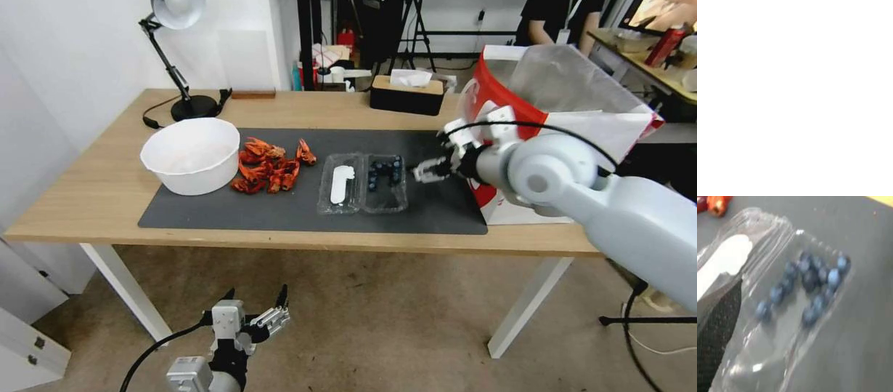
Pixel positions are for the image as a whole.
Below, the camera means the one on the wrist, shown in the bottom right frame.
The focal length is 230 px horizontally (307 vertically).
Query: So how far away from us is the container at (x=798, y=299) in this picture?
Result: 12.6 inches
Query: In three-dimensional space, how far apart are the container at (x=798, y=299) and the surface at (x=720, y=235)?
Result: 6.5 inches
Query: Quick check: how far is the surface at (x=836, y=299) from the surface at (x=706, y=321)?
Result: 9.7 inches
